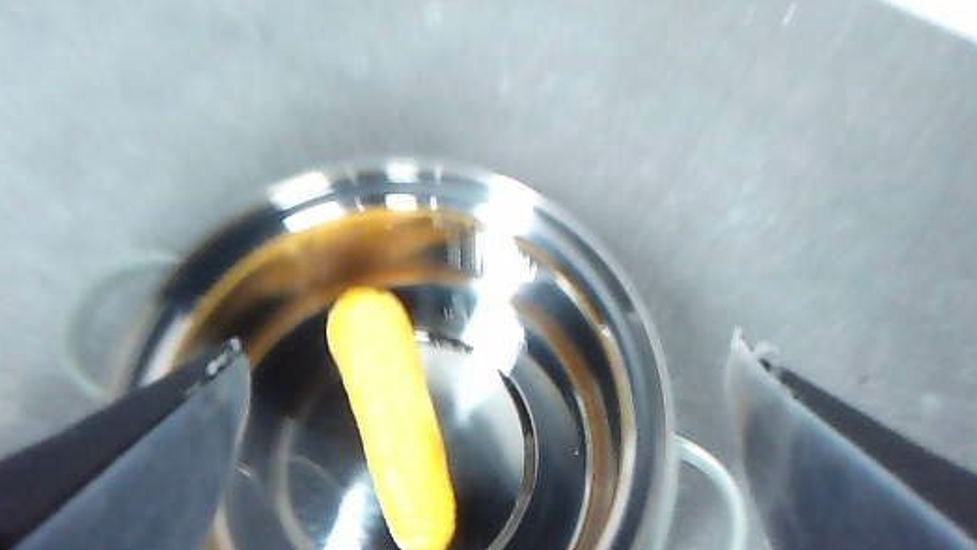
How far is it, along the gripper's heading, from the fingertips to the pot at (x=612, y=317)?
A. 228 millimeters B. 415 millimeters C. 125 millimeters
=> A
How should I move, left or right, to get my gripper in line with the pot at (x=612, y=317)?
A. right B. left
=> A
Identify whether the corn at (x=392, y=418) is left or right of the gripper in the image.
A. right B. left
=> B
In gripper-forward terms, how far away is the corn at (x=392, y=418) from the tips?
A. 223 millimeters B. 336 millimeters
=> A
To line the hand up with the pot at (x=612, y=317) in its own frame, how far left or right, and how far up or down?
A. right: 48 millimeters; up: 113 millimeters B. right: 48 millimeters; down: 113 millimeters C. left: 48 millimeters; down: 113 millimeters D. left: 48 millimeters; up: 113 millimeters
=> B
